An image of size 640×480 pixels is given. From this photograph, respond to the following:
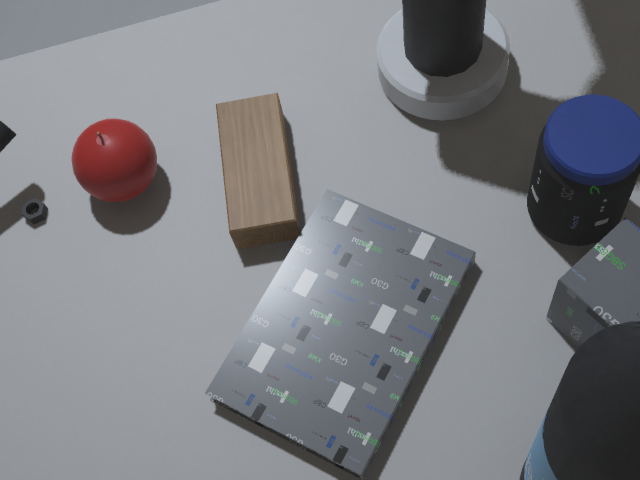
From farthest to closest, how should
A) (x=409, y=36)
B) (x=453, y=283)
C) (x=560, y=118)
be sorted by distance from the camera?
(x=409, y=36) > (x=453, y=283) > (x=560, y=118)

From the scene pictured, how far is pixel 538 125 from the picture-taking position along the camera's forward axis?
790 millimetres

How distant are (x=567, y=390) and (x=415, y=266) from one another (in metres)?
0.286

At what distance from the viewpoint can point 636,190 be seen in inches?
29.58

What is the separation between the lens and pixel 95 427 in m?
0.712

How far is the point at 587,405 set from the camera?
0.428 m

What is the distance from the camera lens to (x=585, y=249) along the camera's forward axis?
0.733 metres

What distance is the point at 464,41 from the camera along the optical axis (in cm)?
74.4

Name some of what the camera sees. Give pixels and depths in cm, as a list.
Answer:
- book (342, 331): 70.4 cm
- block (257, 172): 76.0 cm

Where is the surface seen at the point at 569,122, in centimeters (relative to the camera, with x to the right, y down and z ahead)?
(18.4, -8.7, 65.7)

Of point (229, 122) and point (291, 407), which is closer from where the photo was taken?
point (291, 407)

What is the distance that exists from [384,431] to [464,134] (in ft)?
0.924

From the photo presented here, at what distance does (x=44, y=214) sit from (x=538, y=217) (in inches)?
17.03

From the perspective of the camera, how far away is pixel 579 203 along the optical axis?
0.667 m

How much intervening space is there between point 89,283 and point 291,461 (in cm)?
23.8

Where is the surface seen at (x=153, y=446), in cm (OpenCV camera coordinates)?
(-13.1, 16.2, 69.9)

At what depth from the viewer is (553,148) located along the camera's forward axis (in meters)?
0.648

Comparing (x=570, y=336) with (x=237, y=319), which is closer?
(x=570, y=336)
